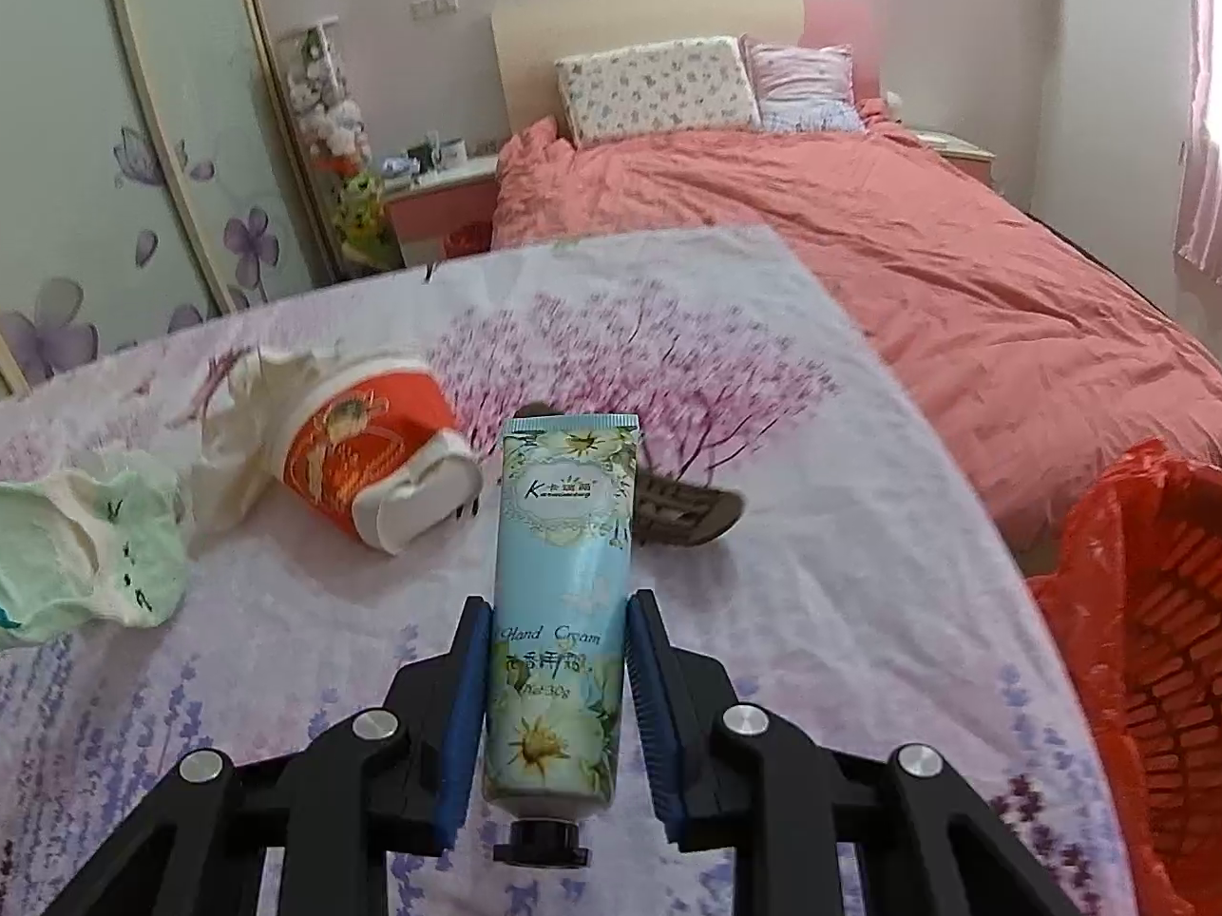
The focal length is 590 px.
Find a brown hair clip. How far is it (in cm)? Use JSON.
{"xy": [686, 507], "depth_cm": 20.9}
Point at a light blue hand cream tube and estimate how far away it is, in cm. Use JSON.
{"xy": [563, 590], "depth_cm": 11.5}
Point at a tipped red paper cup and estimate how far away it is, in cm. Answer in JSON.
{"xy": [372, 456], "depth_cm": 21.9}
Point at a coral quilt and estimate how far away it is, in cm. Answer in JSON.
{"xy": [944, 266], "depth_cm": 89.4}
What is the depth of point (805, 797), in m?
0.06
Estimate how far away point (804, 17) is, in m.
1.59
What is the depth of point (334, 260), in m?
2.23
